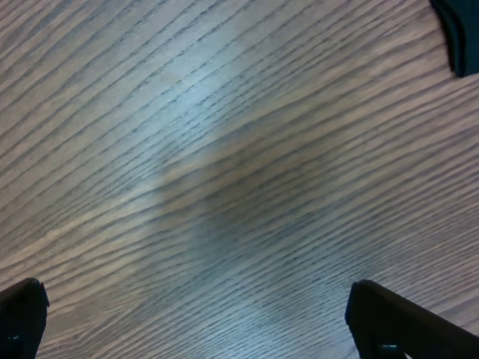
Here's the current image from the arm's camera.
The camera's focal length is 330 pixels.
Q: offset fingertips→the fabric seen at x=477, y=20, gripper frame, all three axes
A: right 14.8 cm / up 7.7 cm / forward 11.9 cm
